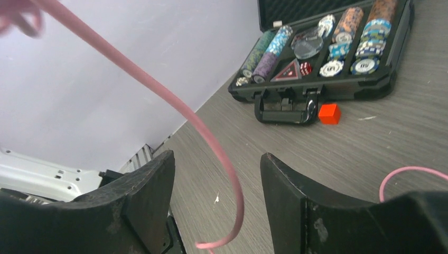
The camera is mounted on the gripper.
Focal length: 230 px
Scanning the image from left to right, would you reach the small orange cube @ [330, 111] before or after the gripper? after
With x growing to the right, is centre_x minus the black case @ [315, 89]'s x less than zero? yes
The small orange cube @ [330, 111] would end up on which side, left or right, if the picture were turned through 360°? right
